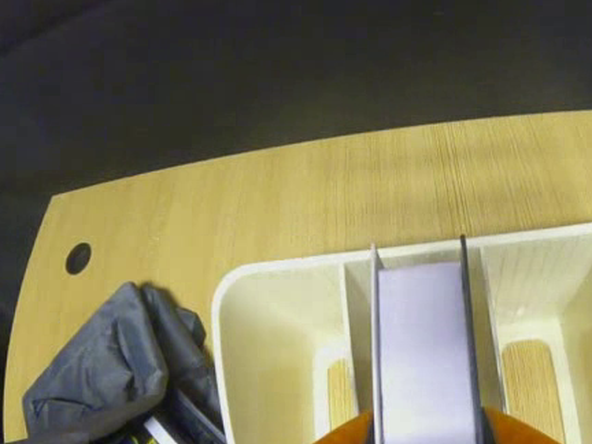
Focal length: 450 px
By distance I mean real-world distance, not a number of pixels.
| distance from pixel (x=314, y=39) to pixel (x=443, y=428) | 364 mm |
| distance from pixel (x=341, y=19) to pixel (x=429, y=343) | 320 mm |
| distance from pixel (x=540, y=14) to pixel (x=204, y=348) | 491 mm |
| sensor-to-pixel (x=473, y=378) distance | 127 mm |
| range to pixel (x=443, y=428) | 120 mm |
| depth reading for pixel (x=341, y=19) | 344 mm |
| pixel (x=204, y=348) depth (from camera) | 440 mm |
